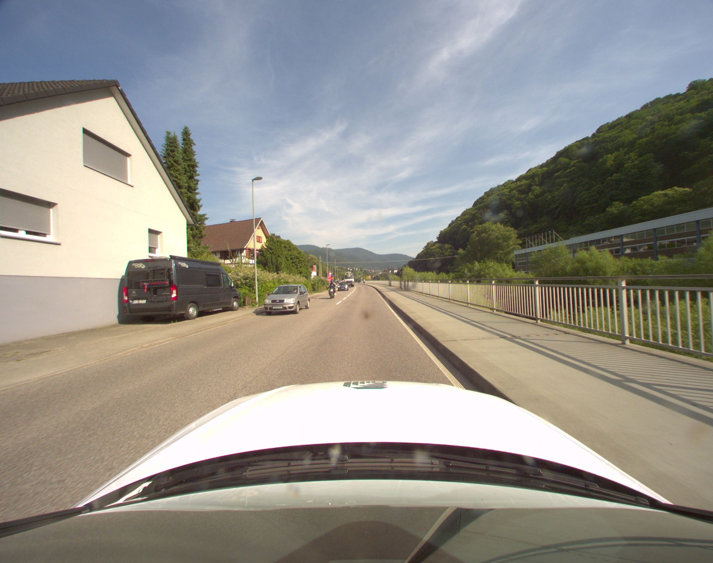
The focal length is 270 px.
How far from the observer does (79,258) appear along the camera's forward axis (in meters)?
8.93

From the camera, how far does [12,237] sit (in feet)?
23.6

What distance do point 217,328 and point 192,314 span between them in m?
2.49

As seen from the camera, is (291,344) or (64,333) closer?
(291,344)

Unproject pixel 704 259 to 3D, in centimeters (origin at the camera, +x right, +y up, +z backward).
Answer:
(3020, 178, -2346)

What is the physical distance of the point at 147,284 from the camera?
9669 millimetres

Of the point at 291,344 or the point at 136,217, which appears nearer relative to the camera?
the point at 291,344

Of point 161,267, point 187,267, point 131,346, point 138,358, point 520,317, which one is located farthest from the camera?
point 187,267

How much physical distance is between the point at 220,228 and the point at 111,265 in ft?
114

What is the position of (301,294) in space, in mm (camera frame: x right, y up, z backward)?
(-3159, -753, -14092)

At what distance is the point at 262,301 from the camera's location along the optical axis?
1779 cm

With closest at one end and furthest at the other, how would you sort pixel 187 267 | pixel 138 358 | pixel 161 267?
pixel 138 358 → pixel 161 267 → pixel 187 267

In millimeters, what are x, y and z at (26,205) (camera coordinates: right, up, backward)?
(-9675, 2119, -7696)

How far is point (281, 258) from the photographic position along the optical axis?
3277cm

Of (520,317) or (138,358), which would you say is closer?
(138,358)

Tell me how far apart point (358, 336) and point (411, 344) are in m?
1.66

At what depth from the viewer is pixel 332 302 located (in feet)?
64.2

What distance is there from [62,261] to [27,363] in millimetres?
4890

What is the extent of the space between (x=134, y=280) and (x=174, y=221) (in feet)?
16.0

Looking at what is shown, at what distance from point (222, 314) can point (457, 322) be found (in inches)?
421

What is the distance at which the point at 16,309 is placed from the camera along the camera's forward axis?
286 inches

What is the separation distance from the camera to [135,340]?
7.08 metres

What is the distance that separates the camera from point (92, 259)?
30.7 ft
